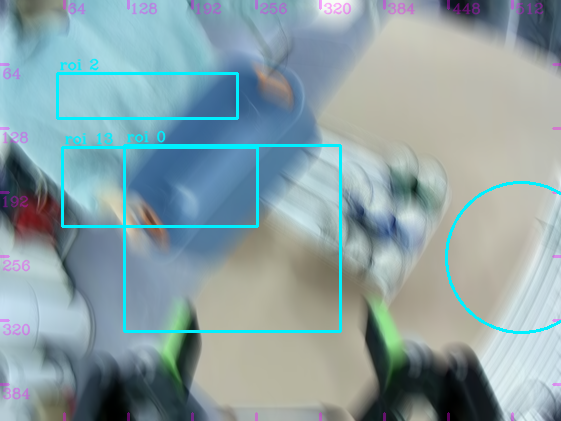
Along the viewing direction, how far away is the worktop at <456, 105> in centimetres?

62 cm.

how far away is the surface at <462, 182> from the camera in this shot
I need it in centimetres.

58 cm.

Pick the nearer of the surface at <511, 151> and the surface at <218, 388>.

The surface at <511, 151>.

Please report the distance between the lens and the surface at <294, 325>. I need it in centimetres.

63 cm.

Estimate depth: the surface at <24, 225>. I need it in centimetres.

188 cm.

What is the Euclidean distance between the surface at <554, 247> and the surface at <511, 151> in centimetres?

28 cm.

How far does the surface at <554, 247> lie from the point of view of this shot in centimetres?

56 cm.

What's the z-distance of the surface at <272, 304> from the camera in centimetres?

66 cm.

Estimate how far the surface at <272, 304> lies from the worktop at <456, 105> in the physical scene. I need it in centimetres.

61 cm.

